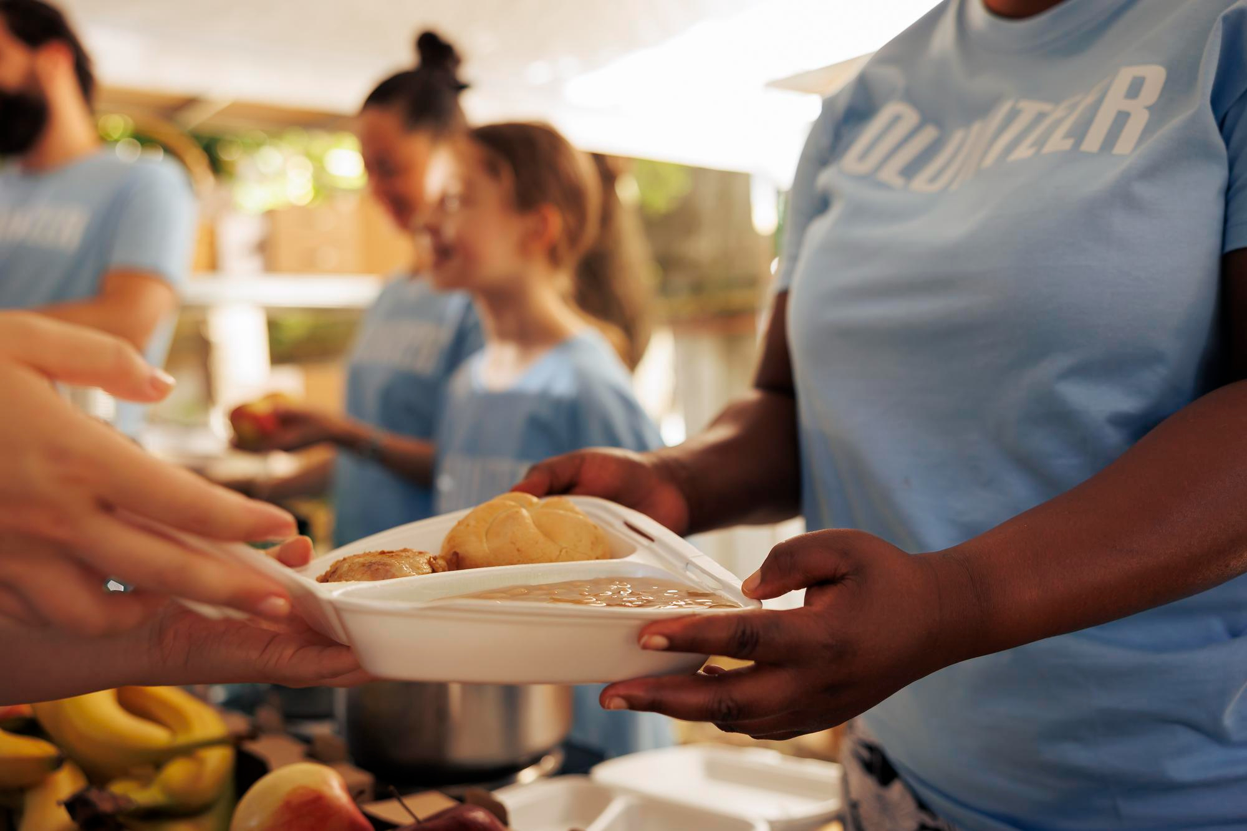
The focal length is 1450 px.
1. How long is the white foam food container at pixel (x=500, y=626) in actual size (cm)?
25.9 cm.
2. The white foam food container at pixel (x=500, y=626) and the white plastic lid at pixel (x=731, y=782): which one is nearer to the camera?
The white foam food container.
